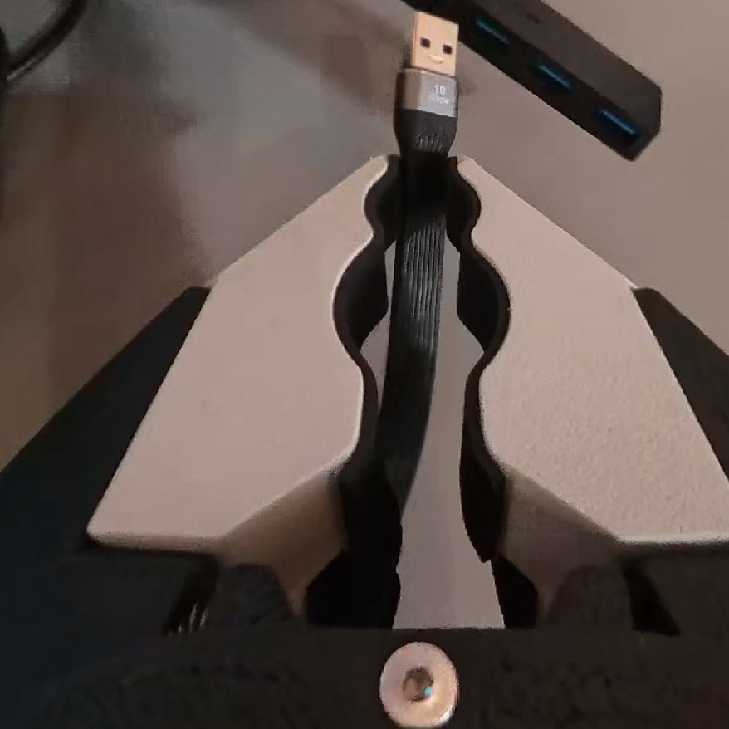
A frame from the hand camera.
what is distance of the spot at pixel column 46, row 311 to the camera
Roughly is fine.

Roughly 18 cm

Any idea how far the spot at pixel column 453, row 379 is from the spot at pixel column 4, row 124? Roughly is fine.

Roughly 15 cm

Tell me how far it is between the spot at pixel column 727, row 380 and the spot at pixel column 60, row 40. Roughly is fine.

Roughly 20 cm

Which object lies further away from the lens, the spot at pixel column 277, row 369 or the spot at pixel column 60, row 40?

The spot at pixel column 60, row 40

I want the one farther from the camera, the spot at pixel column 4, row 124 or the spot at pixel column 727, row 380.

The spot at pixel column 4, row 124

How far does the camera sit from the spot at pixel column 453, row 379? Roughly is fine.

Roughly 19 cm

Please give distance of the spot at pixel column 277, row 369 from the spot at pixel column 688, row 480. Roughly is fine.

Roughly 5 cm

